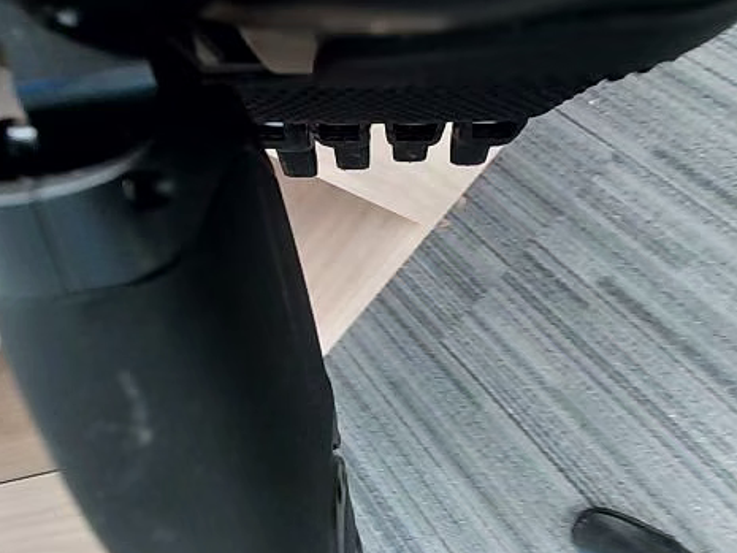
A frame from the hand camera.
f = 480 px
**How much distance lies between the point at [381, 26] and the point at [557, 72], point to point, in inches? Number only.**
1.1

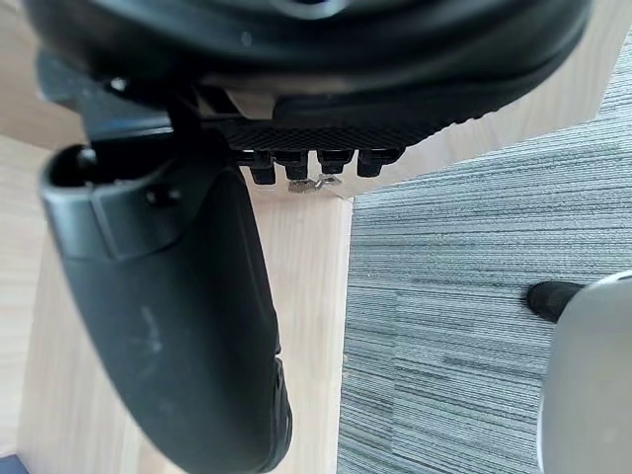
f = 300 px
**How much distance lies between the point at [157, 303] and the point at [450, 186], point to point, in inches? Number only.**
25.3

